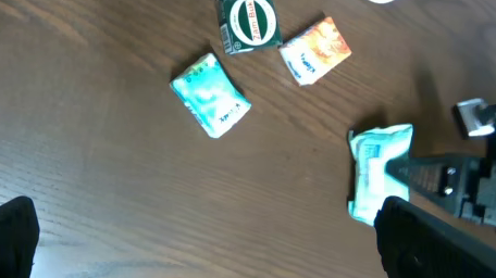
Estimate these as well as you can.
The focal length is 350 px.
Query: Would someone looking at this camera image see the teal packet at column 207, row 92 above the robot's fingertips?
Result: yes
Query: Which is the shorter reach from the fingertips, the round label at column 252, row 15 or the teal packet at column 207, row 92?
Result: the teal packet
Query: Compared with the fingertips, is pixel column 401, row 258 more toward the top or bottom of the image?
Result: bottom
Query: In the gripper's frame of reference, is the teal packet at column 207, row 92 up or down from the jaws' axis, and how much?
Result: down by 8.6 cm
